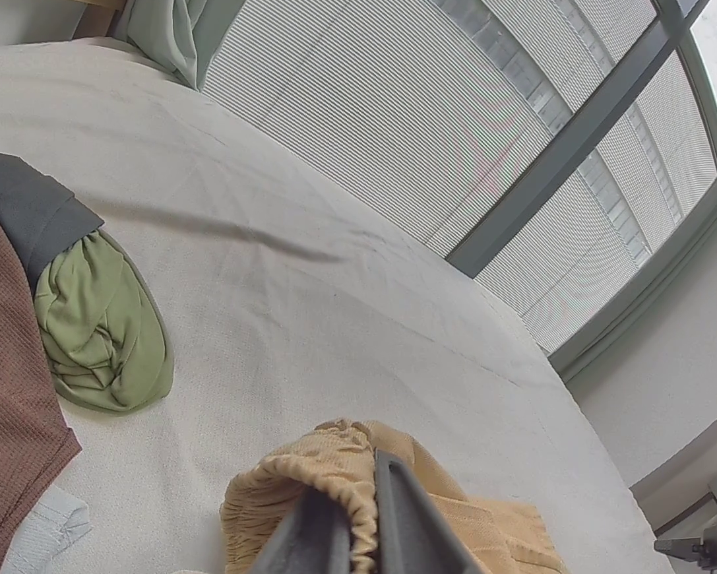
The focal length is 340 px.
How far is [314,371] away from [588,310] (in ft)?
6.693

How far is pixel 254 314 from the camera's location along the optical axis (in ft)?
1.210

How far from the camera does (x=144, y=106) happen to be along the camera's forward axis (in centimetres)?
55.5

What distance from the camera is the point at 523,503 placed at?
399mm

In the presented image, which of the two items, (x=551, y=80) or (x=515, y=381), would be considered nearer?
(x=515, y=381)

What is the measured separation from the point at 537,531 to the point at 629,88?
164.1 centimetres

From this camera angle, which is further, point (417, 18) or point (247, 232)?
point (417, 18)

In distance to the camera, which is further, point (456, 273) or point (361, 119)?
point (456, 273)

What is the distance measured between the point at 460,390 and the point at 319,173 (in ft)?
2.696

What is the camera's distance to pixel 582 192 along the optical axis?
4.469 feet

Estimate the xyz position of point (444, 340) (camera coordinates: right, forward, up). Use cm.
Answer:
(17.6, 68.3, -11.0)

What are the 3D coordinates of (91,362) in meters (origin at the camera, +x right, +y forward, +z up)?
(-0.175, 0.187, -0.050)

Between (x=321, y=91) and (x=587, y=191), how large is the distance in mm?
1239

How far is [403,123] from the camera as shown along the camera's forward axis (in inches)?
45.17

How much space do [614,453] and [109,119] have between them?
2365 millimetres

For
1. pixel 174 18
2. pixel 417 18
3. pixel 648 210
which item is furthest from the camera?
pixel 648 210

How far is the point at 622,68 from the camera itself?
1.105m

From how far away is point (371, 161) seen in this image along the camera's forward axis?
1.209 m

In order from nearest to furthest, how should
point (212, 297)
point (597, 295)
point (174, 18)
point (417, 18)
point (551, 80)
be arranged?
point (212, 297), point (174, 18), point (417, 18), point (551, 80), point (597, 295)

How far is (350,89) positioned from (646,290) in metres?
1.856

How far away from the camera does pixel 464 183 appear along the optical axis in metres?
1.345

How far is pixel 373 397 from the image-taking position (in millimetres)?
398

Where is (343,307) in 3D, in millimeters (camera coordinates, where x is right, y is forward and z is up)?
(-23, 511, -31)
